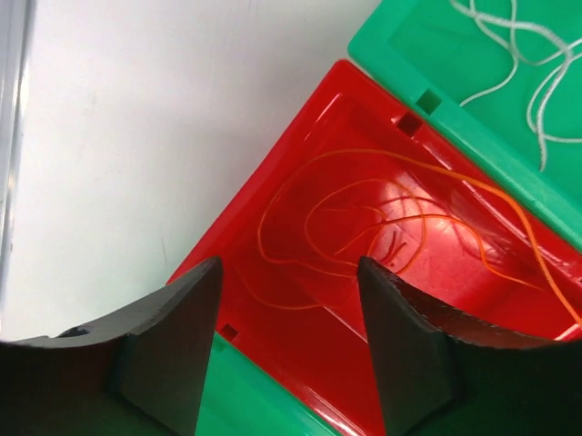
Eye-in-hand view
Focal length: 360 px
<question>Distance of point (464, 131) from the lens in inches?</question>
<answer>5.0 inches</answer>
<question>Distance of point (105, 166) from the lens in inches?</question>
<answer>9.3 inches</answer>
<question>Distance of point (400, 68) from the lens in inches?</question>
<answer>5.0 inches</answer>
